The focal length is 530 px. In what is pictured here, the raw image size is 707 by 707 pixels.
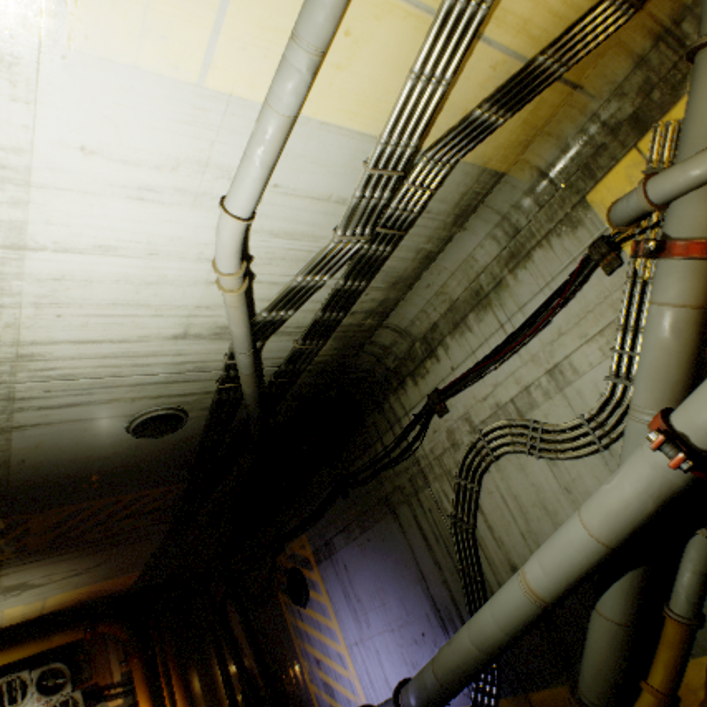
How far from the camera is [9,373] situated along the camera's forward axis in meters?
5.67

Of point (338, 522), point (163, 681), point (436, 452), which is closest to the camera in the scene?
point (436, 452)

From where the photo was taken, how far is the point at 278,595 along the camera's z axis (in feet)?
38.4

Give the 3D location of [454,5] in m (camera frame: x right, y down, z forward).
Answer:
(0.75, -2.52, 4.02)

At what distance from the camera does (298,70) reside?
3.81 meters

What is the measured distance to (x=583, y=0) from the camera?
4.54 meters

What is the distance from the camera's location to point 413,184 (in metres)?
5.43

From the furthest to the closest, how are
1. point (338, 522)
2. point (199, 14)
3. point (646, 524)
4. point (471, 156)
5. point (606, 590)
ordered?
point (338, 522) > point (471, 156) > point (606, 590) > point (646, 524) > point (199, 14)

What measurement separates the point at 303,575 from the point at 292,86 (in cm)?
949

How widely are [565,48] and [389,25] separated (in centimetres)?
173

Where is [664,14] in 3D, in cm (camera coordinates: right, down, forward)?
(283, -305, 489)

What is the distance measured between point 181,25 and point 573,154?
4126mm

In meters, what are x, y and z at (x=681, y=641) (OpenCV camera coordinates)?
(2.86, 2.51, 4.33)

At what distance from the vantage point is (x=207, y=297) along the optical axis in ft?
19.2

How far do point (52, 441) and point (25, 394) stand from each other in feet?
4.14

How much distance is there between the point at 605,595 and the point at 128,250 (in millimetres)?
5498

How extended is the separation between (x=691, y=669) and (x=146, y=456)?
25.3 ft

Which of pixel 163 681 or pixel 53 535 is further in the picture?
pixel 163 681

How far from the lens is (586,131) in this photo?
563cm

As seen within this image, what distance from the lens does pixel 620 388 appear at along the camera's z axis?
17.6 feet

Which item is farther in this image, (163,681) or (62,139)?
(163,681)

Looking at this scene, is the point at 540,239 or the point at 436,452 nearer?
the point at 540,239

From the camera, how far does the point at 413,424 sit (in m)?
7.87
